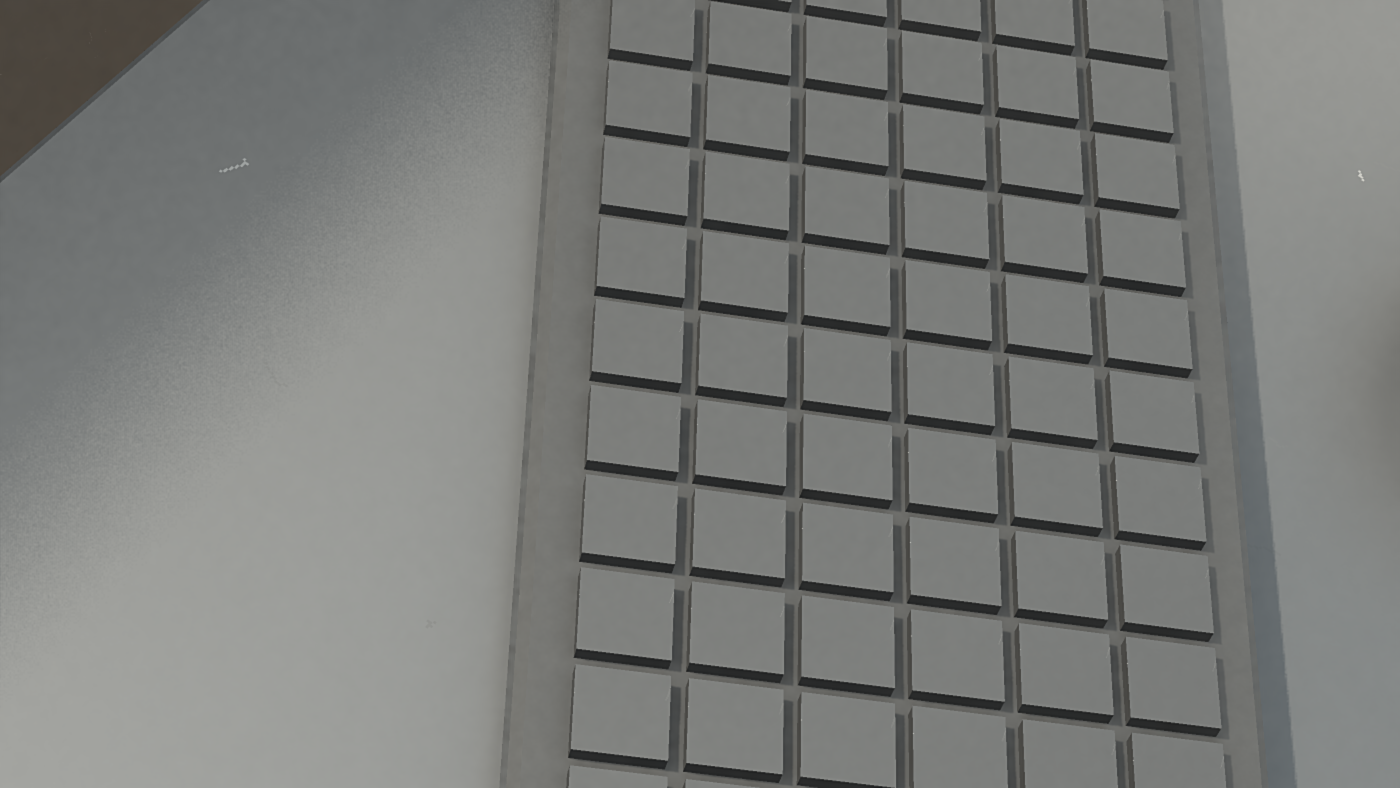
camera depth of the spot at pixel (974,440) - 22.6 inches.
viewer distance to the spot at pixel (1215,235) - 24.4 inches.
camera range to the spot at pixel (803,600) - 21.6 inches.
